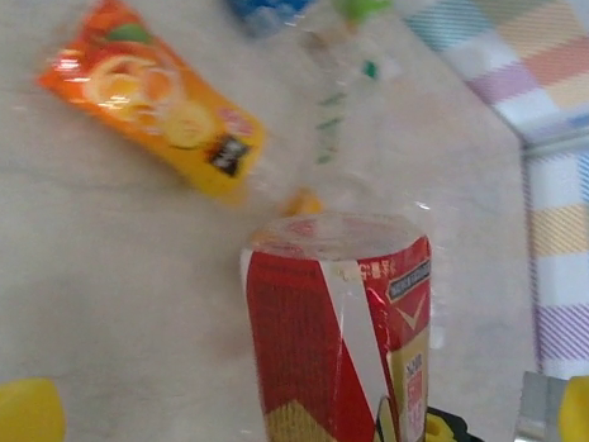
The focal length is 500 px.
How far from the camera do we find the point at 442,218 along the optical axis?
61.6 cm

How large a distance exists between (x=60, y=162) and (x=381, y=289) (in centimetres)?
20.9

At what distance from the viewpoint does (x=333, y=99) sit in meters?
0.442

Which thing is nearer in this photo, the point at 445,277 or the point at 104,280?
the point at 104,280

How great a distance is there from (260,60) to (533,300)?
2.241 feet

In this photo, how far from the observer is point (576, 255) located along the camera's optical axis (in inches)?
32.67

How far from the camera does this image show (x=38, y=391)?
8.7 centimetres

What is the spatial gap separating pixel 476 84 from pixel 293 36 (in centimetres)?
41.7

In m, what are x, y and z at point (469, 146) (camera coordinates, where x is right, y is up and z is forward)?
(0.254, 0.108, 0.713)

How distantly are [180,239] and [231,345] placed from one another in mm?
83

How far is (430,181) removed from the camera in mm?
606

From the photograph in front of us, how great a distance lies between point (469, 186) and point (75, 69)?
0.565m

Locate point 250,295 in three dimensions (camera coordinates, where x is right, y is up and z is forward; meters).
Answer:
(-0.017, -0.028, 0.191)

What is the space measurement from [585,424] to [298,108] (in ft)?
1.287

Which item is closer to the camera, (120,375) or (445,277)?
(120,375)

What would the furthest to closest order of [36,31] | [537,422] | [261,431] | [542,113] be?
[542,113] > [261,431] > [36,31] > [537,422]

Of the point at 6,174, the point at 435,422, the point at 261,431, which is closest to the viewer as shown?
the point at 435,422

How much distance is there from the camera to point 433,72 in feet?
2.194

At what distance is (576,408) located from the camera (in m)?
0.087

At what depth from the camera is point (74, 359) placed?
0.275 m

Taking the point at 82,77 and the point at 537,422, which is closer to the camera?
the point at 537,422

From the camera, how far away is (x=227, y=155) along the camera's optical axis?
11.98 inches

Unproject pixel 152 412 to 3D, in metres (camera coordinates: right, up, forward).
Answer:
(-0.086, -0.115, 0.302)
